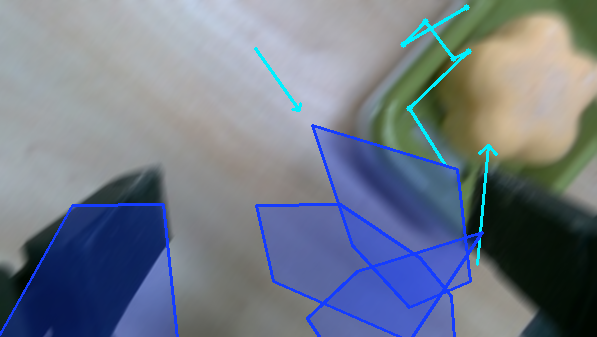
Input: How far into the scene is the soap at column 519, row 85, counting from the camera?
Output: around 5.1 in
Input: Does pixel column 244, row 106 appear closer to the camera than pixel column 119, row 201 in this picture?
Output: nope
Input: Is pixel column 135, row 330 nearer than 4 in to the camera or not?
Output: nope
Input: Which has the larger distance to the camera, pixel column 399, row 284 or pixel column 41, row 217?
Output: pixel column 399, row 284
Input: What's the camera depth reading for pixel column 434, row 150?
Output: around 6.2 in
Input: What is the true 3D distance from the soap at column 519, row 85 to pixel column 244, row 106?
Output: around 4.7 in
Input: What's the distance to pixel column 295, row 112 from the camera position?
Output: around 6.2 in
